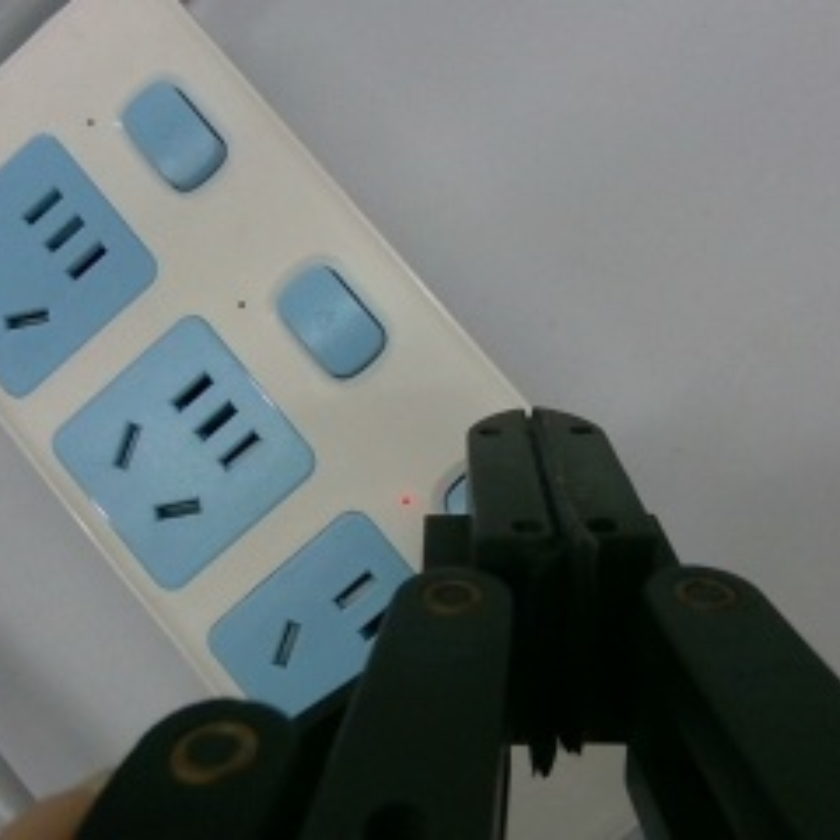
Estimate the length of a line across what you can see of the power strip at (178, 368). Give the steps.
Physical size ≈ 6.8 cm
Edge pixels: (49, 480), (356, 214)
Apparent size = √((356 - 49)² + (480 - 214)²) = 406 px
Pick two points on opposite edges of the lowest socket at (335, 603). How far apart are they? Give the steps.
Physical size ≈ 3.4 cm
Edge pixels: (240, 688), (398, 549)
Apparent size = √((398 - 240)² + (688 - 549)²) = 210 px
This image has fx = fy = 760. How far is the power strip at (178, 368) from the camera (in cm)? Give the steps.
Distance = focal length · physical size / apparent size = 760 · 6.8 / 406 = 12.7 cm
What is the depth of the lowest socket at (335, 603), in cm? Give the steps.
Distance = focal length · physical size / apparent size = 760 · 3.4 / 210 = 12.3 cm
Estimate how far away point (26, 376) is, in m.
0.127
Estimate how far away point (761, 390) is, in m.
0.145
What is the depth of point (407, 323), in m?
0.122
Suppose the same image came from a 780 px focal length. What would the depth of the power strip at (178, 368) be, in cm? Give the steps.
Distance = focal length · physical size / apparent size = 780 · 6.8 / 406 = 13.1 cm
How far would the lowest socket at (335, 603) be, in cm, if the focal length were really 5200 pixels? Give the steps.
Distance = focal length · physical size / apparent size = 5200 · 3.4 / 210 = 84.2 cm
